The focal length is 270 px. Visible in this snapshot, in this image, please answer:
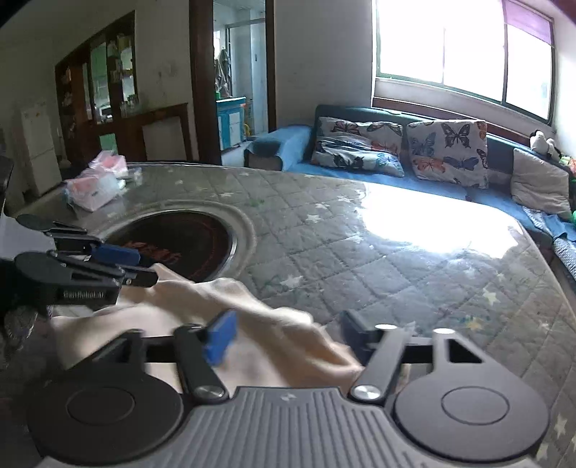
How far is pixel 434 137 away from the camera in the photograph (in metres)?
1.533

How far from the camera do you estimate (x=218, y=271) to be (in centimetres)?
29.9

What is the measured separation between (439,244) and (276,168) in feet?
3.871

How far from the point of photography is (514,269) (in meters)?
0.287

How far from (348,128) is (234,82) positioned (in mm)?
3173

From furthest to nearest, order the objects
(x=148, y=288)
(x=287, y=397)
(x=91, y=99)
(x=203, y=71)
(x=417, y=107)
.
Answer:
(x=91, y=99) → (x=203, y=71) → (x=417, y=107) → (x=148, y=288) → (x=287, y=397)

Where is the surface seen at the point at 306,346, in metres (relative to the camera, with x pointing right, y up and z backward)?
(0.012, -0.064, -0.167)

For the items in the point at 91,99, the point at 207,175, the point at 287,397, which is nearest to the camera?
the point at 287,397

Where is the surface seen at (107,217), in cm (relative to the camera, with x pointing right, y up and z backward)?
(-35.0, 6.2, -43.0)

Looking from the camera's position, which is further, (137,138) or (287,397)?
(137,138)

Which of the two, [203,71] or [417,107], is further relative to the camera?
[203,71]

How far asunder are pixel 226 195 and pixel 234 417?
464 mm

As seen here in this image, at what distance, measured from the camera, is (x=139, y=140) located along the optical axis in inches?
92.11

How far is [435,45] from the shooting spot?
5.796ft

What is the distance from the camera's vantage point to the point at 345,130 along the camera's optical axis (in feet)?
5.663

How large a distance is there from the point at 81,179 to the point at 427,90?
8.995 ft

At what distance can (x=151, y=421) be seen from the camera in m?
0.040

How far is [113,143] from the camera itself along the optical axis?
2.780 meters

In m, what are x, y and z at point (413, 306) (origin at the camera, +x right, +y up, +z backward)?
(0.127, -0.058, -0.247)

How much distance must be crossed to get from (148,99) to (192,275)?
3.013 m

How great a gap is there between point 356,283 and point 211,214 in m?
0.260

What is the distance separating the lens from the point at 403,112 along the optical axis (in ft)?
6.274
